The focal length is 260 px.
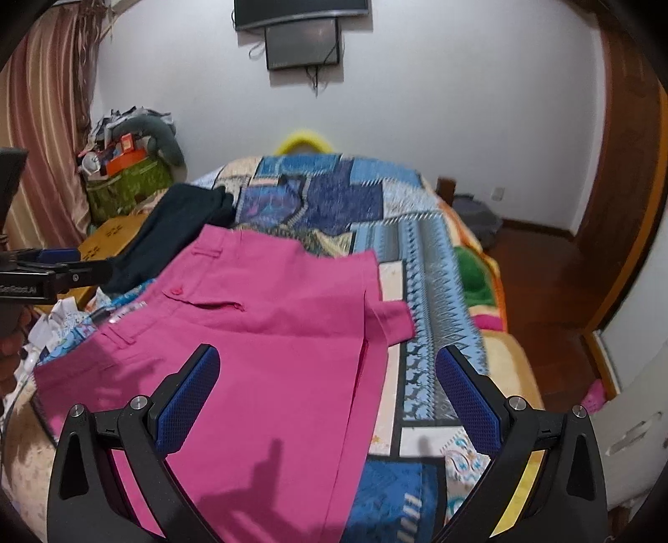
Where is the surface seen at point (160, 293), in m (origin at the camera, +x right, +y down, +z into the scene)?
(-0.231, 0.023, 0.307)

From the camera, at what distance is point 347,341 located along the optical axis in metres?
0.241

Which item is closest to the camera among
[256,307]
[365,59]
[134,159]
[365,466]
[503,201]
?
[365,466]

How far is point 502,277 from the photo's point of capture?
117.5 centimetres

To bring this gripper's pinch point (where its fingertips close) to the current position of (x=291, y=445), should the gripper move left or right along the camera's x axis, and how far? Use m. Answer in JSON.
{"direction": "left", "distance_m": 0.027}

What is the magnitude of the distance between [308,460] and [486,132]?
5.640 ft

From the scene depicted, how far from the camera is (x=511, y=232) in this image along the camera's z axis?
1.496 metres

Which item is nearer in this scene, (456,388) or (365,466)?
(456,388)

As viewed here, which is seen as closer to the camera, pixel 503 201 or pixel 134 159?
pixel 134 159

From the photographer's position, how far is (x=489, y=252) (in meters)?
1.327

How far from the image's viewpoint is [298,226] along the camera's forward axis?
54.5 cm

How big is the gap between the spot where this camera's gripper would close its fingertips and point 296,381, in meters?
0.103

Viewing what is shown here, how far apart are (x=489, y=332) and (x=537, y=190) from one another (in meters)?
1.821

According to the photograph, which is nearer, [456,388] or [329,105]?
[456,388]

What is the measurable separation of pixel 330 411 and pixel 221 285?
0.782ft

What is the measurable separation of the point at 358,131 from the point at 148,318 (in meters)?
1.428

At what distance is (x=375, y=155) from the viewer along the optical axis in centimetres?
138.9

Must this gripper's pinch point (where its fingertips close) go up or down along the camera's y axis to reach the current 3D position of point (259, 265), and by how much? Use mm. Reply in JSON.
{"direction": "up", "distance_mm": 54}

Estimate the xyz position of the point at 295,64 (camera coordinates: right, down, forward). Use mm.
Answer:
(-163, -1120, 1011)

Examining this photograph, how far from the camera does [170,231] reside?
1.462 ft

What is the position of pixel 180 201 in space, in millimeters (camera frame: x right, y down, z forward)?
(-345, -177, 519)

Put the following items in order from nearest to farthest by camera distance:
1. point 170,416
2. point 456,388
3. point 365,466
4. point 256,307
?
point 170,416
point 456,388
point 365,466
point 256,307

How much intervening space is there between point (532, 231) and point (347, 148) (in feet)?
4.965

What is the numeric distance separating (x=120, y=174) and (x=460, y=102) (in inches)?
80.89

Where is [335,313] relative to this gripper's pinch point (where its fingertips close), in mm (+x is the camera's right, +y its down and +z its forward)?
(7, -1, 124)

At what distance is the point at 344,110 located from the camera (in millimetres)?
1230

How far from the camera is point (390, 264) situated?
0.403 metres
